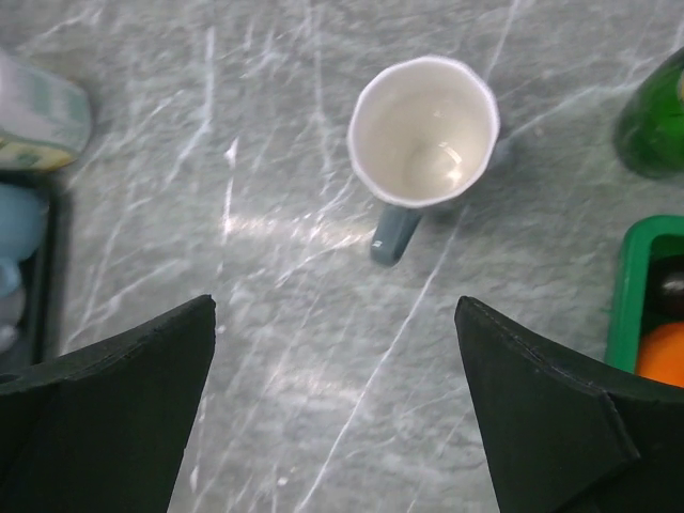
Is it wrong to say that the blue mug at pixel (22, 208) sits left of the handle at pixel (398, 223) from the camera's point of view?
no
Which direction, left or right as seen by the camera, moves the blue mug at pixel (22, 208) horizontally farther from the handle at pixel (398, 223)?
left
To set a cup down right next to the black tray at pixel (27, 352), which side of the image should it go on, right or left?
left
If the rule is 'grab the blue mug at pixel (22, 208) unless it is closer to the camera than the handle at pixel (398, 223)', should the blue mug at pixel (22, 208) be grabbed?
yes
